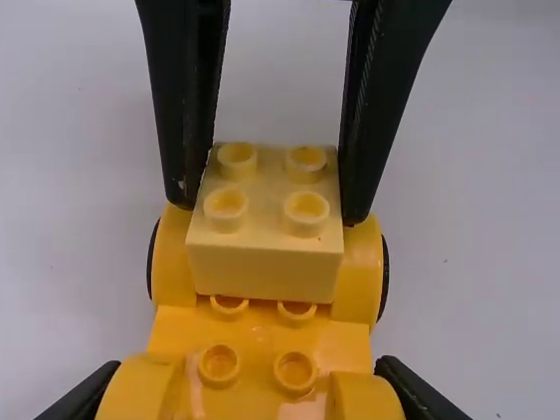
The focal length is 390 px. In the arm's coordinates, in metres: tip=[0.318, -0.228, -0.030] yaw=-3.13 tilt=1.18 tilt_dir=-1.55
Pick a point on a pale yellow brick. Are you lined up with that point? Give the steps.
Pale yellow brick: pixel (268, 272)
Spot straight below the gripper: (252, 380)
Error right in the image ≈ 0.004 m
Error up in the image ≈ 0.015 m
Image right, in the arm's axes = (cos(yaw), sin(yaw)) = (cos(-3.13), sin(-3.13)) = (-1.000, -0.012)
Image up, in the arm's axes = (-sin(yaw), cos(yaw)) = (0.012, -1.000)
Move = error right · image right + error up · image up = 0.004 · (-1.000, -0.012) + 0.015 · (0.012, -1.000) = (-0.004, -0.015) m
New position = tip + move = (0.318, -0.228) + (-0.004, -0.015) = (0.314, -0.243) m
Distance to move = √((-0.004)² + (-0.015)²) = 0.016 m
Lined up (within 0.02 m)? 0.016 < 0.02, so yes
